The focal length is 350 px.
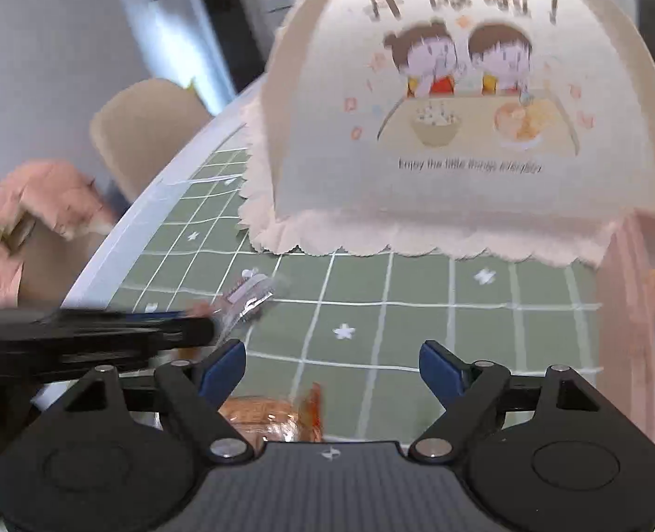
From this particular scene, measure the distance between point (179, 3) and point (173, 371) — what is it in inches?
123.31

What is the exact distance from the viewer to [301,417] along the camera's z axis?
0.204m

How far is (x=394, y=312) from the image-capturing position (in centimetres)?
24.1

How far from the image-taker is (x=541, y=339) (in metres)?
0.195

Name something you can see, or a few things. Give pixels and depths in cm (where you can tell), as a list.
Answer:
- clear-wrapped snack [276, 419]
- cloth [421, 298]: 24.2 cm
- pink box [626, 321]: 14.4 cm

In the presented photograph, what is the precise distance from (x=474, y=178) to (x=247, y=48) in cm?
363.8

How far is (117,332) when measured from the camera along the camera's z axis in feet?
0.469

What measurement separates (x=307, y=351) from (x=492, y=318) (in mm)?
131

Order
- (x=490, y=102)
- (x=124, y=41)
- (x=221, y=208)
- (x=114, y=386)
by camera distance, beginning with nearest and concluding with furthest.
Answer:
(x=114, y=386) → (x=490, y=102) → (x=221, y=208) → (x=124, y=41)

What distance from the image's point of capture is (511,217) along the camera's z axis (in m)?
0.247

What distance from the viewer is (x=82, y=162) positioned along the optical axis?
1595mm

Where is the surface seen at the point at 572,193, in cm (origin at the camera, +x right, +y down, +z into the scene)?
(19.3, -5.7, 22.2)

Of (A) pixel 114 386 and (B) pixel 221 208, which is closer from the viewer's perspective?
(A) pixel 114 386

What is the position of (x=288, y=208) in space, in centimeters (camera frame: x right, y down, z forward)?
(-3.8, -5.5, 32.7)

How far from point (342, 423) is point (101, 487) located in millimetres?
175

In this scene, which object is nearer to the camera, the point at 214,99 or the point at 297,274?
the point at 297,274

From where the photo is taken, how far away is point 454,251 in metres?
0.260

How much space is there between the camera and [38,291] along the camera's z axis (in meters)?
0.703
